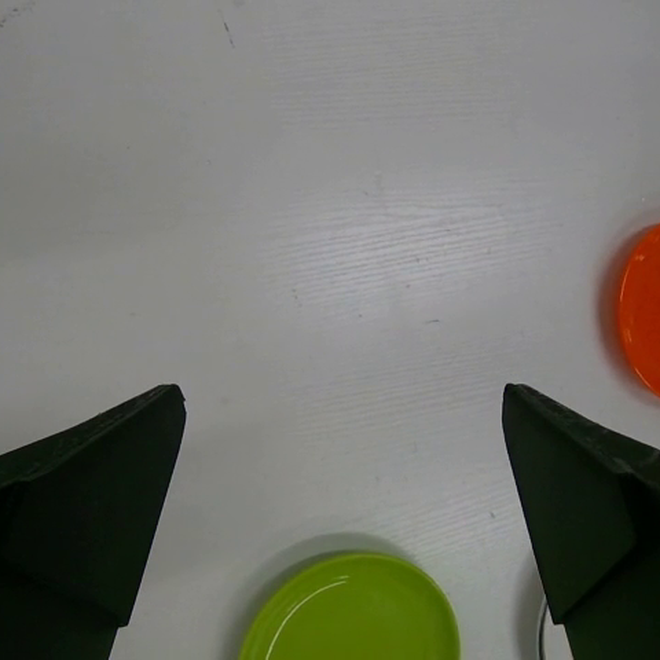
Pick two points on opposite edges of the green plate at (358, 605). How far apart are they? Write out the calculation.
Real span ~ 12.6 cm
Opposite edges: (264, 607), (450, 607)
Span in pixels = 450 - 264 = 186 px
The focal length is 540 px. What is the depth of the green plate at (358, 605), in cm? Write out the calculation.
Distance from the camera = focal length * real span / span in pixels = 540 * 12.6 / 186 = 36.6 cm
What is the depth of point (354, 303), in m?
0.361
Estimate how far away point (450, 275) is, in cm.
38.0
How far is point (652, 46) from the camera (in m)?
0.425
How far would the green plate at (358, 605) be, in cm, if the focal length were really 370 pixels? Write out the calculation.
Distance from the camera = focal length * real span / span in pixels = 370 * 12.6 / 186 = 25.1 cm
